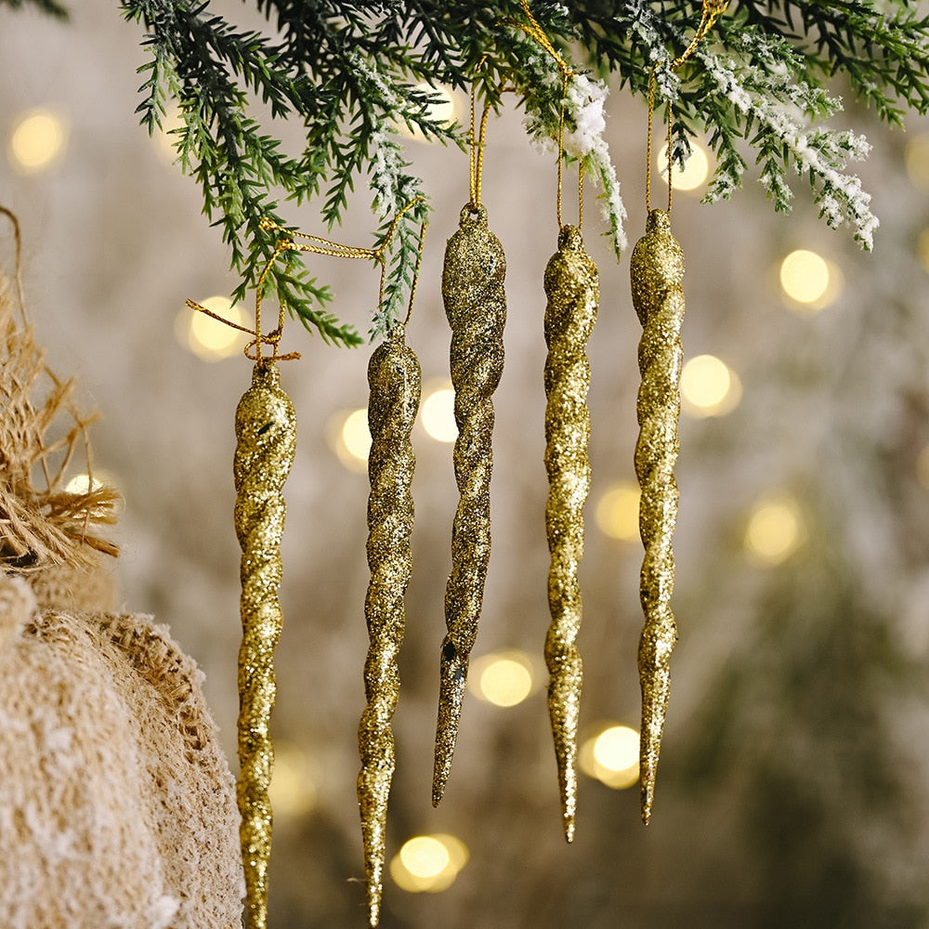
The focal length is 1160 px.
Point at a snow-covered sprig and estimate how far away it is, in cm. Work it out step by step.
Location: (404, 234)
Opposite edges: (389, 331), (393, 126)
Span in pixels = √((393 - 389)² + (331 - 126)²) = 205 px
Actual span ≈ 4.4 cm
Distance = focal length · actual span / span in pixels = 1160 · 4.4 / 205 = 24.9 cm
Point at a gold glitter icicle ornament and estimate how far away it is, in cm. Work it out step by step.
Location: (568, 490)
Opposite edges: (568, 839), (572, 226)
Span in pixels = √((572 - 568)² + (839 - 226)²) = 613 px
Actual span ≈ 12.8 cm
Distance = focal length · actual span / span in pixels = 1160 · 12.8 / 613 = 24.2 cm
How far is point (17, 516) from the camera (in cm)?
24.3
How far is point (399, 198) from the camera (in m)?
0.247
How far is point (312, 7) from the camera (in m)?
0.257
